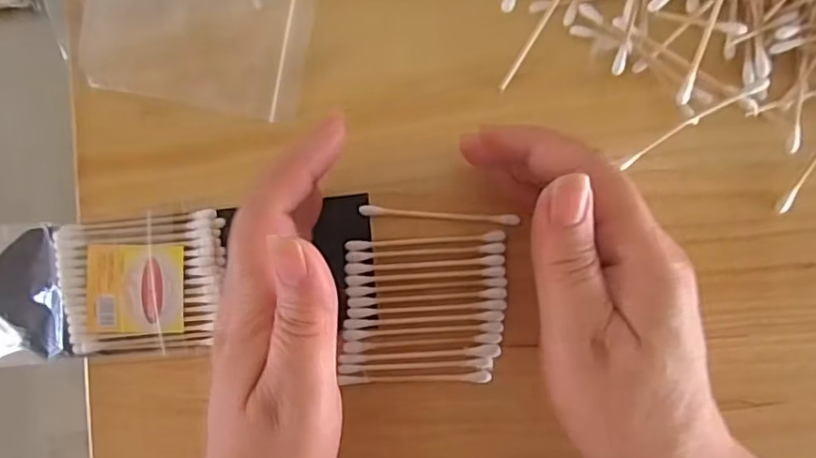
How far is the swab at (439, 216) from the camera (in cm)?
28.4
